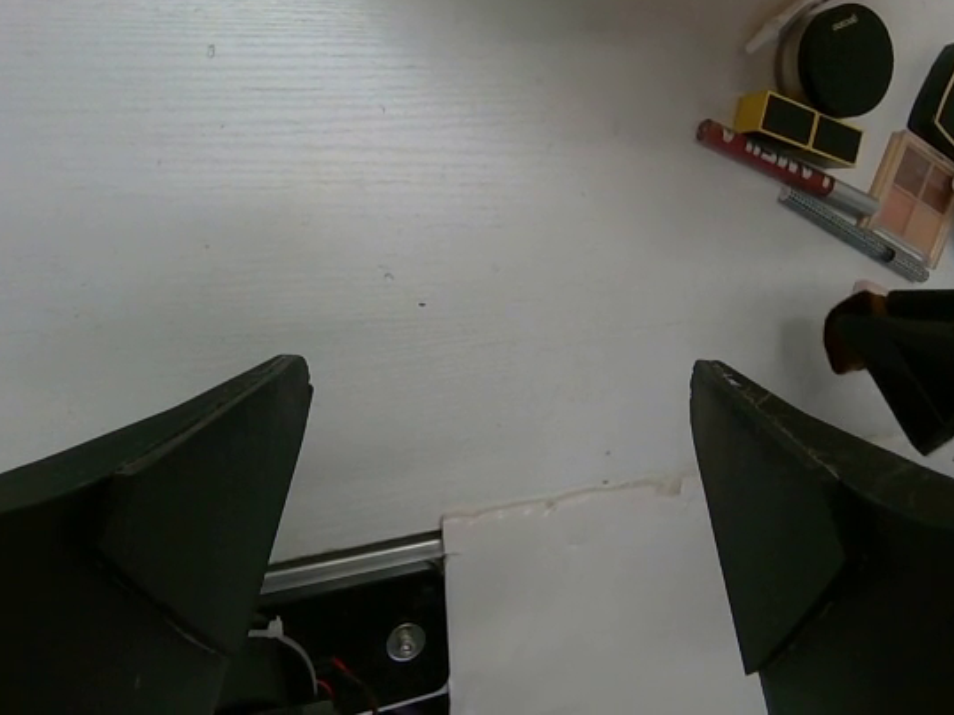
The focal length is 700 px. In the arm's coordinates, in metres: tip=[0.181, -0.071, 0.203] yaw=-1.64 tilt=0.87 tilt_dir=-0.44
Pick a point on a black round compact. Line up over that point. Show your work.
Black round compact: pixel (836, 54)
Spot straight below the gripper: (351, 295)
Offset right in the image ≈ 0.260 m
Offset up in the image ≈ 0.126 m
Image right, in the arm's axes = (cos(yaw), sin(yaw)) = (cos(-1.64), sin(-1.64)) = (-0.069, -0.998)
Image up, in the arm's axes = (-sin(yaw), cos(yaw)) = (0.998, -0.069)
Move = offset right * image right + offset up * image up = 0.260 * (-0.069, -0.998) + 0.126 * (0.998, -0.069) = (0.108, -0.268) m
Goal = tip + move = (0.181, -0.071) + (0.108, -0.268) = (0.289, -0.339) m
Length of the move = sqrt(0.108^2 + (-0.268)^2) = 0.289 m
Lined up already (within 0.02 m)? 0.289 >= 0.02, so no
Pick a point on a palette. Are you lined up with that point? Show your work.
Palette: pixel (914, 192)
Spot straight below the gripper: (351, 295)
Offset right in the image ≈ 0.350 m
Offset up in the image ≈ 0.053 m
Image right, in the arm's axes = (cos(yaw), sin(yaw)) = (cos(-1.64), sin(-1.64)) = (-0.069, -0.998)
Image up, in the arm's axes = (-sin(yaw), cos(yaw)) = (0.998, -0.069)
Move = offset right * image right + offset up * image up = 0.350 * (-0.069, -0.998) + 0.053 * (0.998, -0.069) = (0.029, -0.353) m
Goal = tip + move = (0.181, -0.071) + (0.029, -0.353) = (0.210, -0.424) m
Length of the move = sqrt(0.029^2 + (-0.353)^2) = 0.354 m
Lined up (within 0.02 m)? 0.354 >= 0.02, so no
